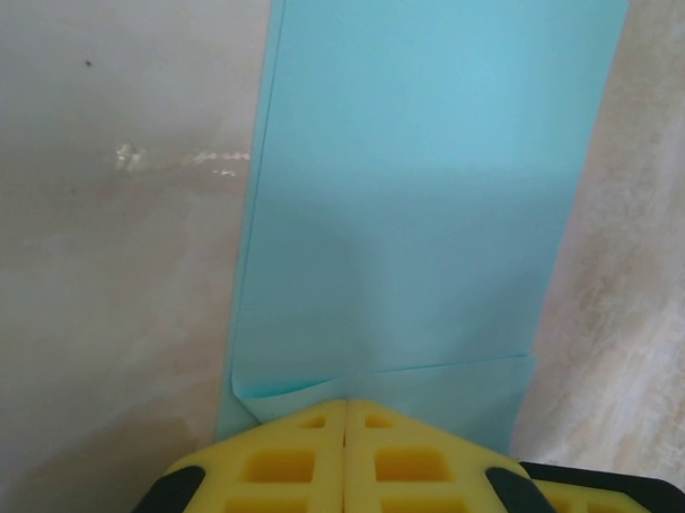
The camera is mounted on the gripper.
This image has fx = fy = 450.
Query: What's the camera depth reading for the folded turquoise sheet seen at column 416, row 187?
A. 90 mm B. 200 mm C. 134 mm D. 297 mm
Result: A
Query: Taking 100 mm as the threshold, is the table seen at column 101, row 266 beyond it from the camera?
A. No B. Yes
Result: A
Query: Range to the surface at column 641, row 46?
A. 62 mm B. 133 mm
Result: B
Query: What distance separates the folded turquoise sheet seen at column 416, row 187 from the table seen at column 101, row 266?
A. 102 mm B. 59 mm
Result: B
Query: Is it the case that the surface at column 641, row 299 lies farther from the camera than the surface at column 211, row 124?
A. Yes B. No
Result: A
Query: What's nearer the camera in this picture, the surface at column 479, row 279 or the surface at column 252, row 49?
A. the surface at column 479, row 279 B. the surface at column 252, row 49
Result: B
